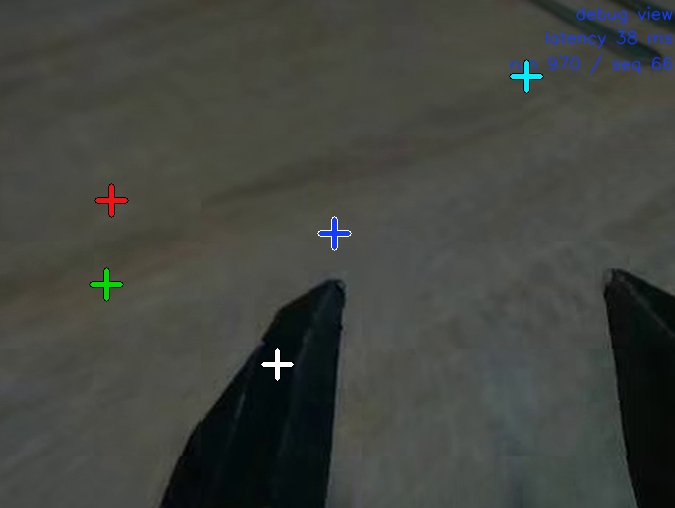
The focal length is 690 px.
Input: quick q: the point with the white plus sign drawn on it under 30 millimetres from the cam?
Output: No.
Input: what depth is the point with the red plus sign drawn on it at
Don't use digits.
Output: Two hundred seventy-five millimetres.
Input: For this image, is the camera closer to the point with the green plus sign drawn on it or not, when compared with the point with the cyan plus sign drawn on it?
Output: Yes.
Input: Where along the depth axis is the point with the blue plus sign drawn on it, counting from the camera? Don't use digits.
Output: Two hundred fifty millimetres.
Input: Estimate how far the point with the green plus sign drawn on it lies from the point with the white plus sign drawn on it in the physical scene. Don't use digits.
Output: One hundred seventy-two millimetres.
